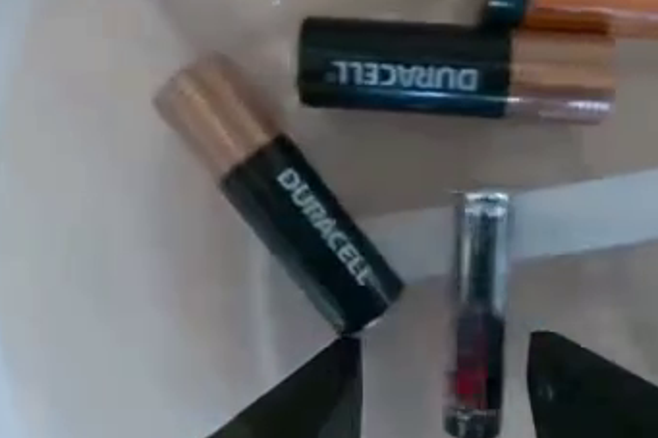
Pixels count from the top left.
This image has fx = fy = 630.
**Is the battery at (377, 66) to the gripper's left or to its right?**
left

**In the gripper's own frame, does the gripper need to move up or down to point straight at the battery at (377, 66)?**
up

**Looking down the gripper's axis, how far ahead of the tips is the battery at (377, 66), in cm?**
0.9

